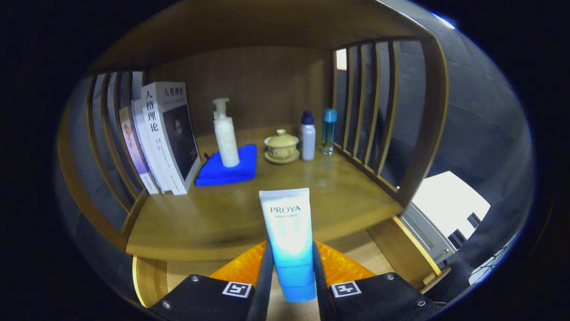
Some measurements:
(1) Find the depth of pixel (181, 134).
Solution: about 0.316 m
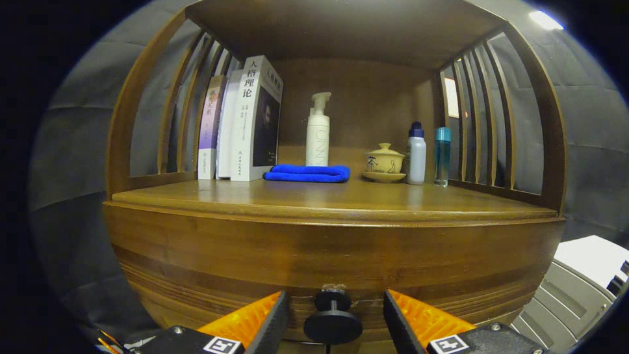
(2) Find the depth of the saucer @ (385, 177).
Solution: about 0.374 m
